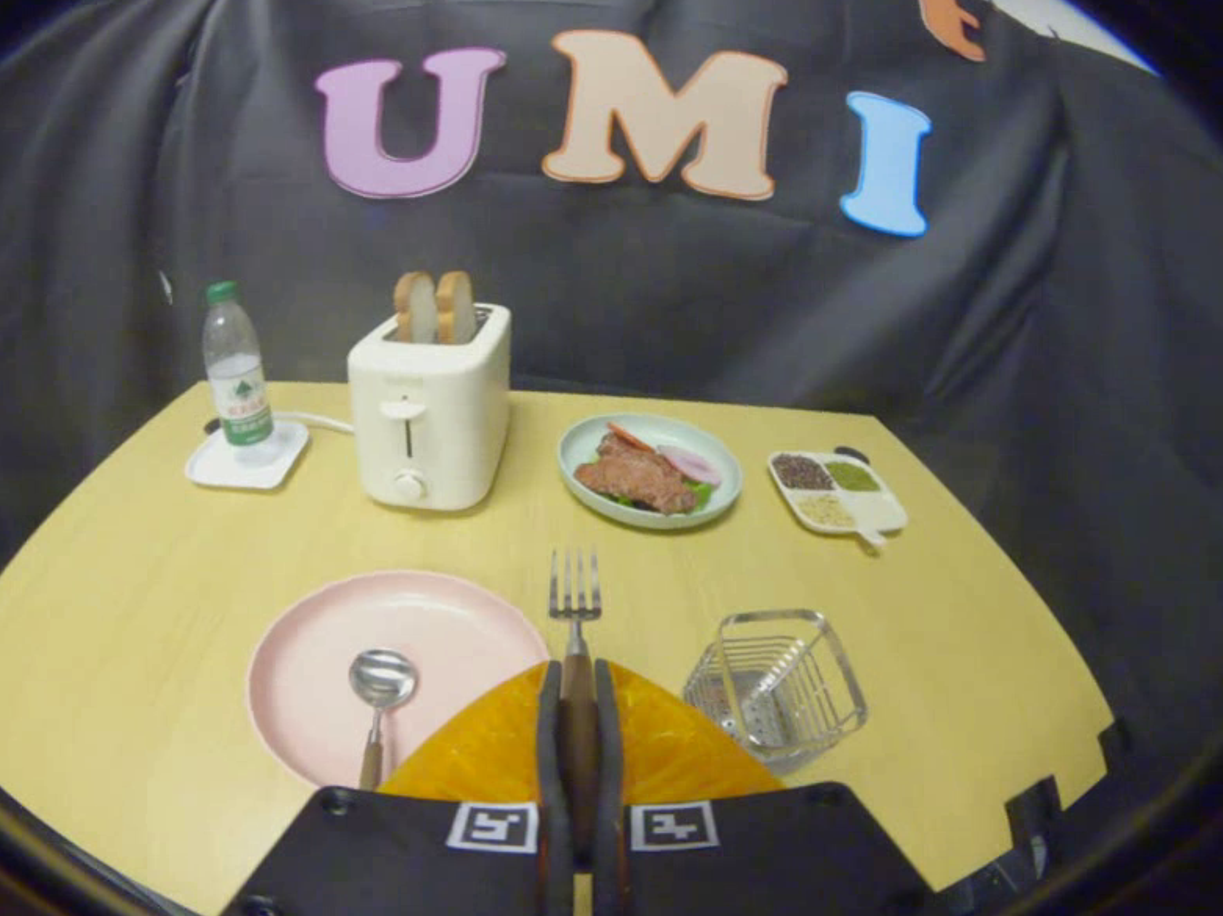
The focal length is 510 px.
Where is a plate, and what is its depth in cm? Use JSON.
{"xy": [674, 429], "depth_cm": 65.5}
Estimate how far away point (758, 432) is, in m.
0.72
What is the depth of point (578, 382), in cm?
83.5
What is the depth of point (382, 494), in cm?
46.0
